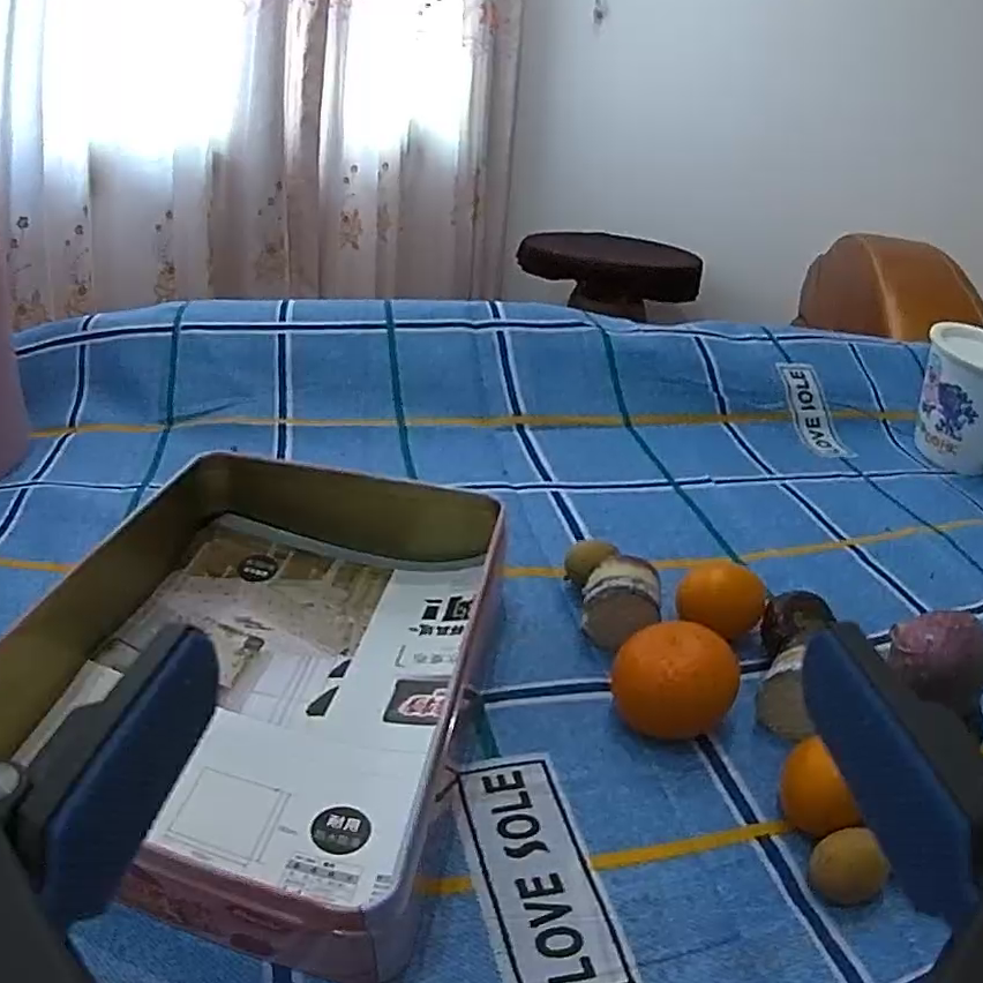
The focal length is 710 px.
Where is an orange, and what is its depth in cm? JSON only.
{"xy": [672, 673], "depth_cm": 23.0}
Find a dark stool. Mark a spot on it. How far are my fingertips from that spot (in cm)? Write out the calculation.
Where the fingertips would meet: pixel (506, 612), depth ≈ 13.1 cm
Dark stool: pixel (614, 271), depth ≈ 210.6 cm
Forward = object depth - fingertip depth = 210.6 - 13.1 = 197.5 cm
Right of the fingertips ≈ 32.8 cm
Down from the fingertips ≈ -51.4 cm
Total distance = sqrt(forward^2 + right^2 + down^2) = sqrt(197.5^2 + 32.8^2 + (-51.4)^2) = 206.7 cm
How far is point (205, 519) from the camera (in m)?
0.322
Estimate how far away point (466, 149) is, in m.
2.204
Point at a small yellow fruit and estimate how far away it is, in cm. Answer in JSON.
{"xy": [845, 865], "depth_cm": 16.5}
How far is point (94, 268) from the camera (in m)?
1.079
